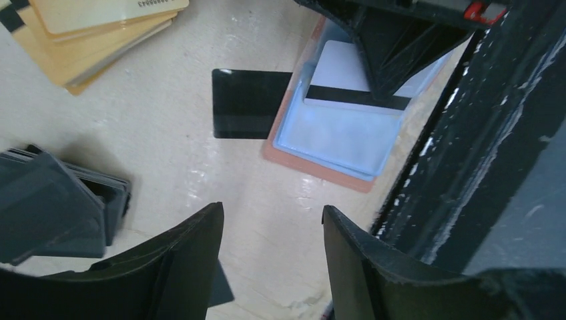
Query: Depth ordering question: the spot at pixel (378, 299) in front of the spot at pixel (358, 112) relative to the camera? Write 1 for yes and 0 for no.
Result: 1
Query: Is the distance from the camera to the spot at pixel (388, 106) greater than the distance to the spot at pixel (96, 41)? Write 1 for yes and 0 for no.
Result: 1
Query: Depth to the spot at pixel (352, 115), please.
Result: 224 mm
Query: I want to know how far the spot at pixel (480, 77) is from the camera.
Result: 239 mm
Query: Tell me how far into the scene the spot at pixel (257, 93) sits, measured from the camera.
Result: 225 mm
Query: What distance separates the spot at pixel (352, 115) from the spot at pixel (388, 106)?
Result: 30 mm
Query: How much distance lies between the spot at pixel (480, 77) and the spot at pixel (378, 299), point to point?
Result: 250 mm
